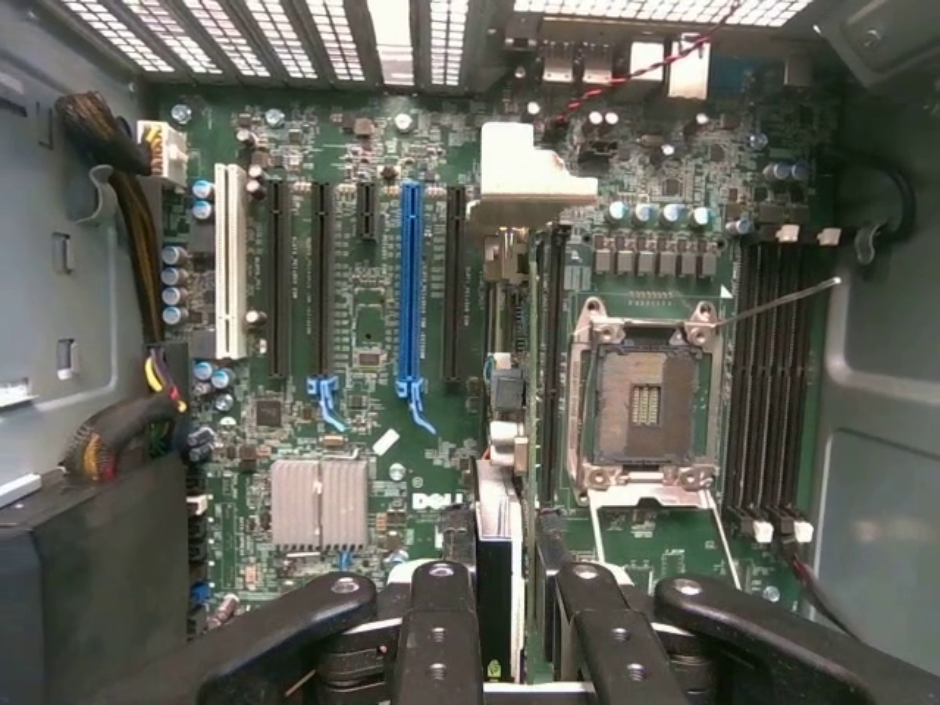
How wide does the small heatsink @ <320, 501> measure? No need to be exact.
4 centimeters
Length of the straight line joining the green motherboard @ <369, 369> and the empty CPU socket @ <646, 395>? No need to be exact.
14 centimeters
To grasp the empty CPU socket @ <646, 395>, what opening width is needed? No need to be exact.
5 centimeters
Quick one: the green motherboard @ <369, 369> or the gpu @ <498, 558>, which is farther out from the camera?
The green motherboard
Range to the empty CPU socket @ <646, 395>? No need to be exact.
28 centimeters
